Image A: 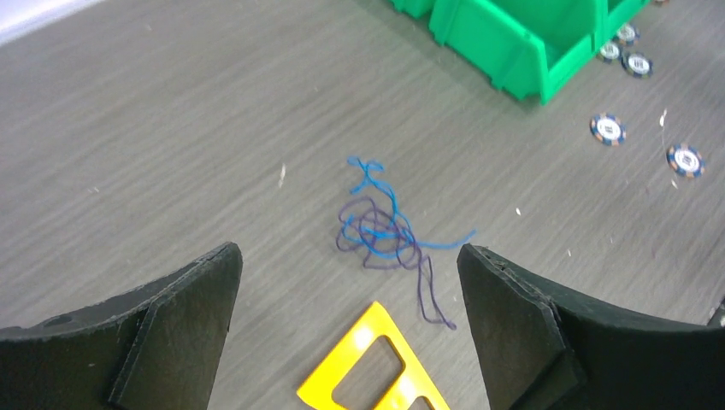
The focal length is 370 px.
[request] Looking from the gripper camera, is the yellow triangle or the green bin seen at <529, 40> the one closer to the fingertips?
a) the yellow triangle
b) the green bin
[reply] a
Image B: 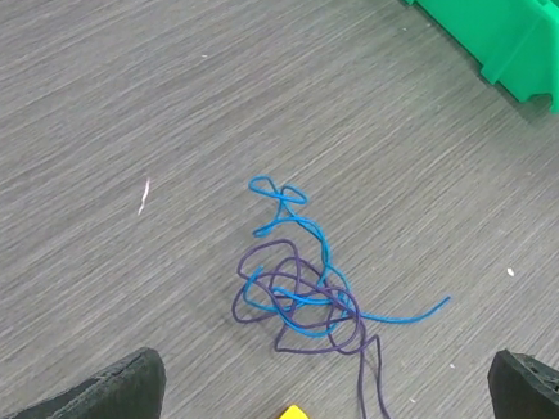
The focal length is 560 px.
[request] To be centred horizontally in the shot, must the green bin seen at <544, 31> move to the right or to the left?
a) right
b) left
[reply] b
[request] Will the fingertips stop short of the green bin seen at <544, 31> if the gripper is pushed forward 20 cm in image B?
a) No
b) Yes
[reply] b
